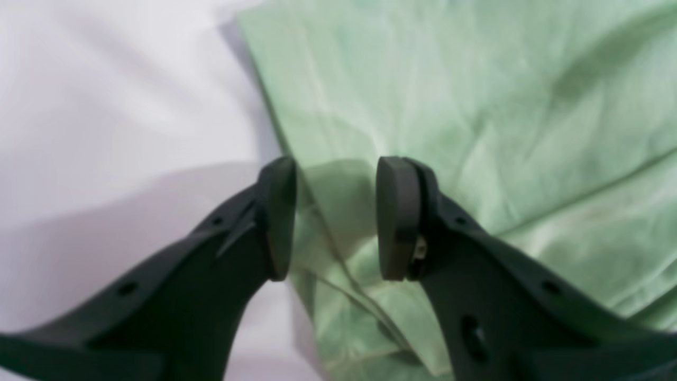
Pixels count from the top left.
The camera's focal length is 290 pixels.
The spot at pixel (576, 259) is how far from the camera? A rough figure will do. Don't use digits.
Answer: thirteen centimetres
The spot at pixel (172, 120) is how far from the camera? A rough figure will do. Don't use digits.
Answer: thirteen centimetres
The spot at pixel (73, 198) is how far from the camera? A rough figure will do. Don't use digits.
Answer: fourteen centimetres
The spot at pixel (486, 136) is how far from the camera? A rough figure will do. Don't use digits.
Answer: thirteen centimetres
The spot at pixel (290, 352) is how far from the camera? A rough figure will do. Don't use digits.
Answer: seventeen centimetres
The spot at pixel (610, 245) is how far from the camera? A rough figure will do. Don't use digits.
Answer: thirteen centimetres
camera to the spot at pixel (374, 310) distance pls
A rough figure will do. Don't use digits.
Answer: fourteen centimetres
